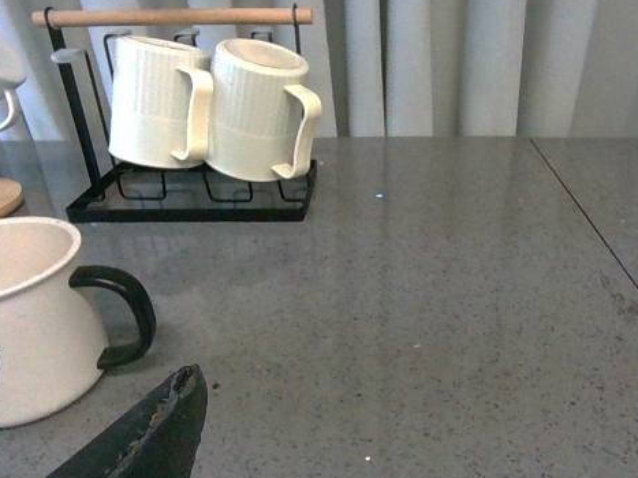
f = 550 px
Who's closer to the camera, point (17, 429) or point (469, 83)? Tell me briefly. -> It's point (17, 429).
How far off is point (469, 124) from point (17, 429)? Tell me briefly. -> Best guess: 61 cm.
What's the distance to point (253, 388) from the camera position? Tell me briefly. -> 32 cm, roughly.
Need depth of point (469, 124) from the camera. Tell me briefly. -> Point (469, 124) sits about 73 cm away.
